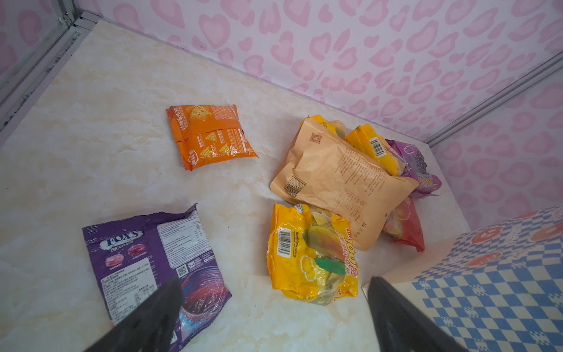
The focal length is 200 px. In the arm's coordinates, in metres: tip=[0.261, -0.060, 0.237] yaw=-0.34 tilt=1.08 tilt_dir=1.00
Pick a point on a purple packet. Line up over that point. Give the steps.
Purple packet: pixel (143, 250)
Going straight down, the gripper lands at: (207, 303)
Error right in the picture ≈ -0.088 m
Error up in the picture ≈ 0.054 m
Picture right, in the arm's axes = (cos(yaw), sin(yaw)) = (cos(-0.34), sin(-0.34)) = (0.943, -0.333)
Picture up, in the arm's axes = (-sin(yaw), cos(yaw)) = (0.333, 0.943)
Move = error right × picture right + error up × picture up = -0.088 × (0.943, -0.333) + 0.054 × (0.333, 0.943) = (-0.065, 0.080) m
Target = tip + move = (0.261, -0.060) + (-0.065, 0.080) = (0.196, 0.020) m
Distance to move = √((-0.065)² + 0.080²) = 0.103 m
Lined up to begin with (within 0.02 m)? 0.103 ≥ 0.02, so no
